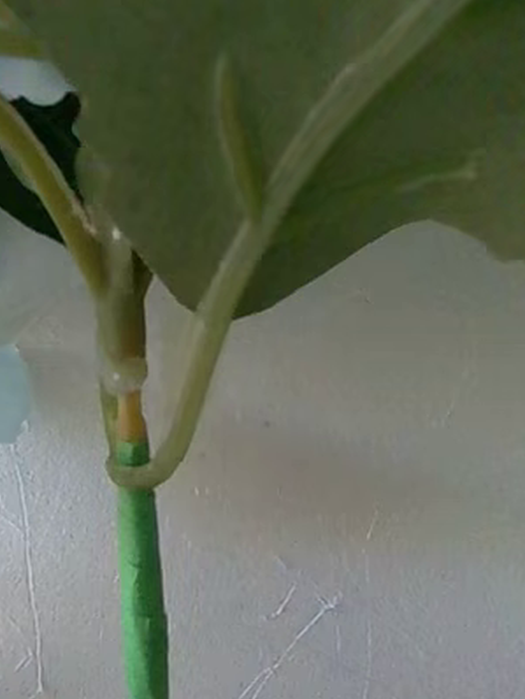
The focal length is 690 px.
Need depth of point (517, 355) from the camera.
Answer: Maybe 10.4 cm.
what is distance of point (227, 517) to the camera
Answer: Around 10.3 cm.
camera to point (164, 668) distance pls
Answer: I'd say 10.4 cm.
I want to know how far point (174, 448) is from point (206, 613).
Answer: Around 2.7 cm.
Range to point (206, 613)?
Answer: Around 10.3 cm.
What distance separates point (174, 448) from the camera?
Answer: Approximately 10.0 cm.
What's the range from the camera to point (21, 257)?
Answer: It's 9.9 cm away.
